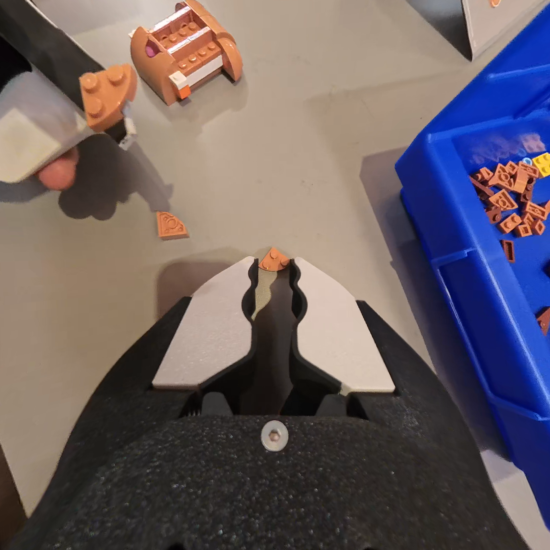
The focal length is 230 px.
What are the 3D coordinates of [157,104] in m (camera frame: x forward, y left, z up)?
(0.161, 0.082, 0.119)

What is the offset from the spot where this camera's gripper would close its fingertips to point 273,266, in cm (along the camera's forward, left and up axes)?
(0.1, 0.1, -0.3)

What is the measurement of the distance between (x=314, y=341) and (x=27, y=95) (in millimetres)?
144

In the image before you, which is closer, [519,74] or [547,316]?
[519,74]

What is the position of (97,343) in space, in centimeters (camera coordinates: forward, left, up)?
(13.1, 10.1, -3.9)

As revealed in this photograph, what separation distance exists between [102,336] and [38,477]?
7.3 centimetres

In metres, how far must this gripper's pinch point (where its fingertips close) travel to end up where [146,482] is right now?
0.114

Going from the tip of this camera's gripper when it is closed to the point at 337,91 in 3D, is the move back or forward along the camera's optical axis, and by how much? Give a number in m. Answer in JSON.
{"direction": "forward", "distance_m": 0.033}

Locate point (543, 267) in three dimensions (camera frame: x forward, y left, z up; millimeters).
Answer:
(165, -192, 5)

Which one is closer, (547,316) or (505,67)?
(505,67)

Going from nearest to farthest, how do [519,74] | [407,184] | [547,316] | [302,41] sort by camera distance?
[519,74] → [407,184] → [547,316] → [302,41]

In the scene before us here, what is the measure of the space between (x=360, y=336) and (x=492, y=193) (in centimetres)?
16.9

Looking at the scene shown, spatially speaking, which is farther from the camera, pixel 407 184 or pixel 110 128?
pixel 407 184

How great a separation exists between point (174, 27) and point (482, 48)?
0.808ft

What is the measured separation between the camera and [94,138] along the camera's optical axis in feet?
0.499

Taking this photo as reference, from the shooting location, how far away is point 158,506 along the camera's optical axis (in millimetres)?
40

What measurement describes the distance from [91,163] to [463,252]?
221 millimetres

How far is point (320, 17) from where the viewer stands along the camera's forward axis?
0.188 metres

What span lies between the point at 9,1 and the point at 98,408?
133 millimetres

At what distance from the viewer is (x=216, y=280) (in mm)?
105

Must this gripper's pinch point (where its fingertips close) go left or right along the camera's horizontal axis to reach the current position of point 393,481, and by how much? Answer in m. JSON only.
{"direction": "right", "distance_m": 0.023}

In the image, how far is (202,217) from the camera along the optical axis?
0.150 meters

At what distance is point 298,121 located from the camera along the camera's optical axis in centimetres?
17.0

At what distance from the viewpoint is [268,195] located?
0.158 metres

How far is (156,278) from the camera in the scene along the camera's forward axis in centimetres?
14.1

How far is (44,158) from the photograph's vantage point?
0.090 metres

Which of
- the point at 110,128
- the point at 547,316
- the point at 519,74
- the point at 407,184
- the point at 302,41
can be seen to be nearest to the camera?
the point at 110,128
